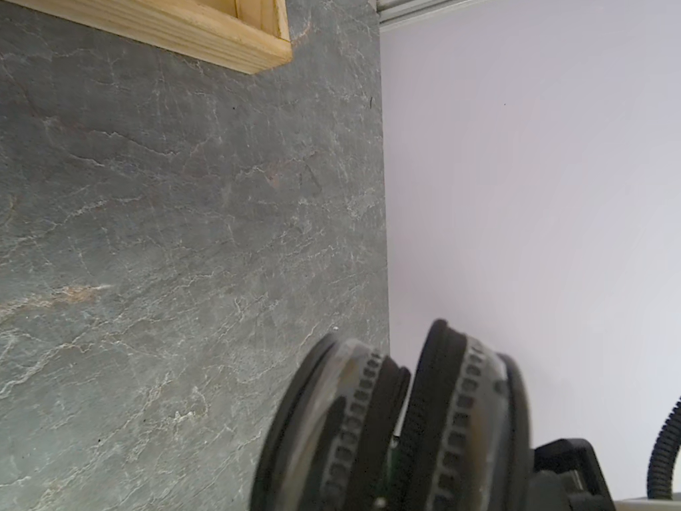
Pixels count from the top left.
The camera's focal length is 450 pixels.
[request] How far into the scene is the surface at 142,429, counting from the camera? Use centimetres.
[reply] 33 centimetres
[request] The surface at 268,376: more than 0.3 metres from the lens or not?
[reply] Yep
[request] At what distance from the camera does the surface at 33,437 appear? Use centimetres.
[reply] 27 centimetres
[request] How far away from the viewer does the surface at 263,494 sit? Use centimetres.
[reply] 7 centimetres
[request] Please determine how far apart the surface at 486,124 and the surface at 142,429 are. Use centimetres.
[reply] 64 centimetres
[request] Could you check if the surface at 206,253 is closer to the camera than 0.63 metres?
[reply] Yep
